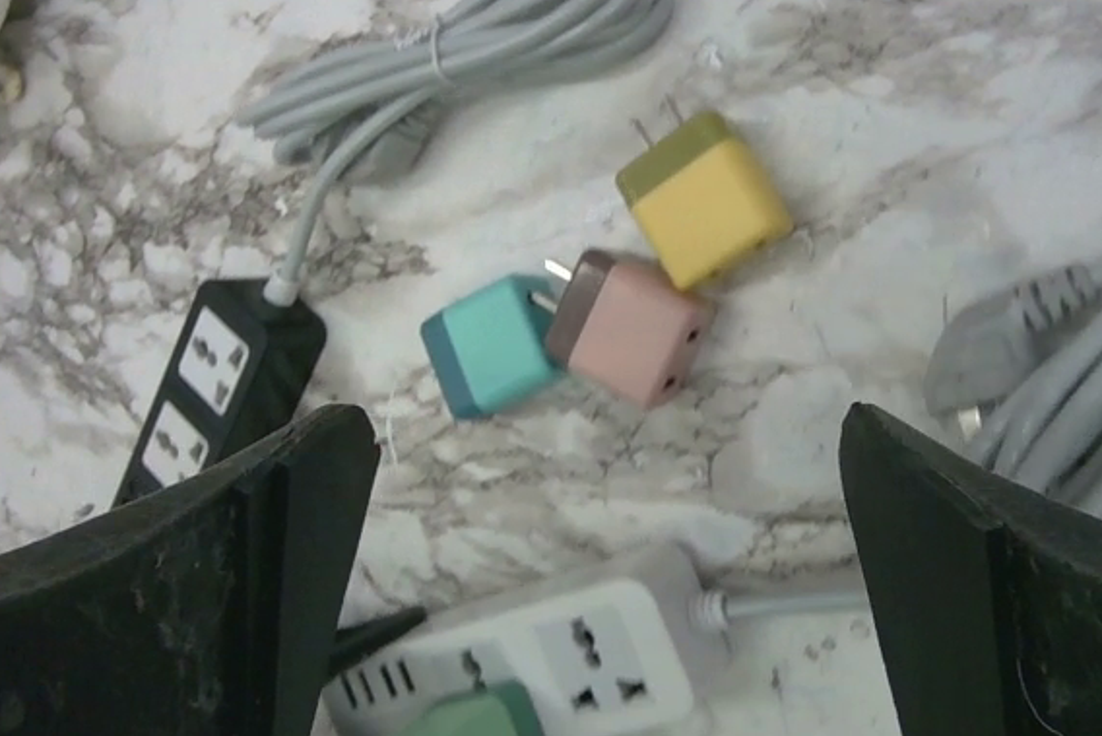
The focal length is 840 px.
Operator: How broad is the yellow plug near (697, 191), in cm? Round it. Digits only.
Robot: 4
Operator: Quick one: depth of the teal plug near (486, 331), in cm? Round it. Digits only.
Robot: 30
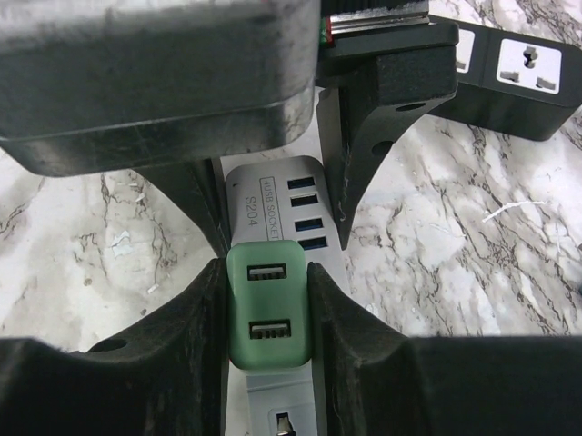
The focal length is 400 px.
Operator: Quick one: depth of the green plug near (270, 345), in cm? Round it. Digits only.
Robot: 12
